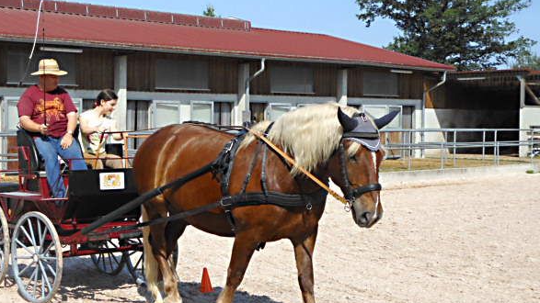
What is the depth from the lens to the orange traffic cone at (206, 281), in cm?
700.0
